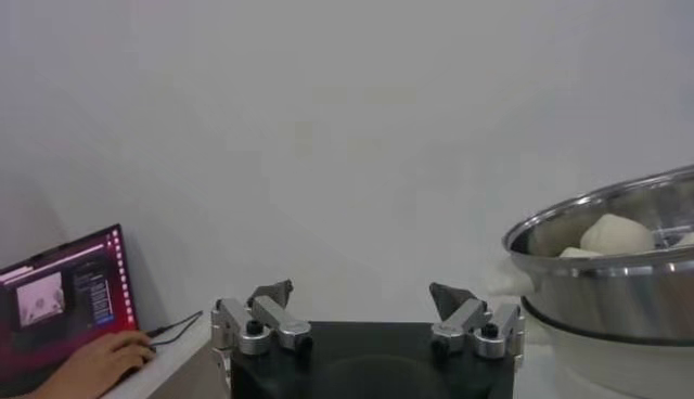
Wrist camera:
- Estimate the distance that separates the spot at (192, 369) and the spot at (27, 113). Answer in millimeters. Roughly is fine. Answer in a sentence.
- The spot at (192, 369) and the spot at (27, 113) sit about 671 mm from each other.
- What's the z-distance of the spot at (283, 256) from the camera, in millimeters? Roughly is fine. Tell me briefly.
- The spot at (283, 256) sits 735 mm from the camera.
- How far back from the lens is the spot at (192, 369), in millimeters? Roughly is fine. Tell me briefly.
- The depth of the spot at (192, 369) is 718 mm.
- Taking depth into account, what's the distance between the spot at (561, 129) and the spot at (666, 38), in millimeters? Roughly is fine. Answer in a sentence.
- The straight-line distance between the spot at (561, 129) and the spot at (666, 38) is 237 mm.
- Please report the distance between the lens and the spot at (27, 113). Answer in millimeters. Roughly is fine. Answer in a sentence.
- The camera sees the spot at (27, 113) at a depth of 786 mm.
